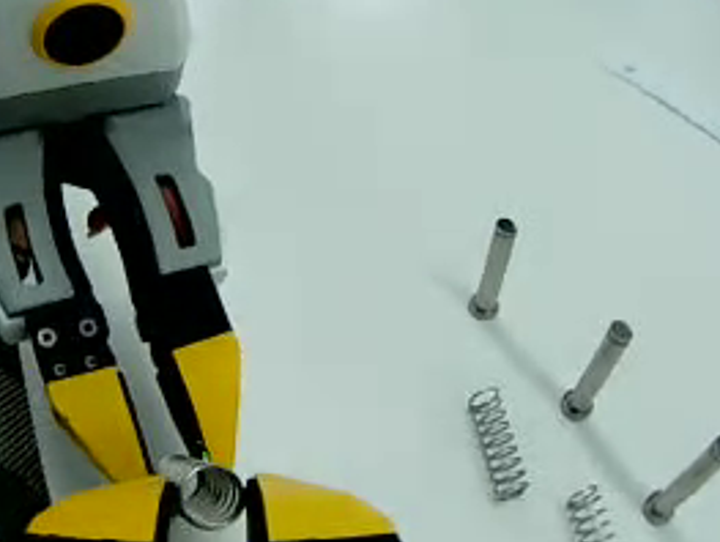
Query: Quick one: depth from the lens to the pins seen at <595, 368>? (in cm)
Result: 24.7 cm.
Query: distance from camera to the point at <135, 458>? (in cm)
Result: 14.5 cm.
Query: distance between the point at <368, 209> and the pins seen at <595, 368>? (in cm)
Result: 18.3 cm.
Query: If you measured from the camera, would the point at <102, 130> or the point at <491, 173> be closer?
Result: The point at <102, 130>.
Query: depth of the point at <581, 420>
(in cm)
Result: 26.9 cm.
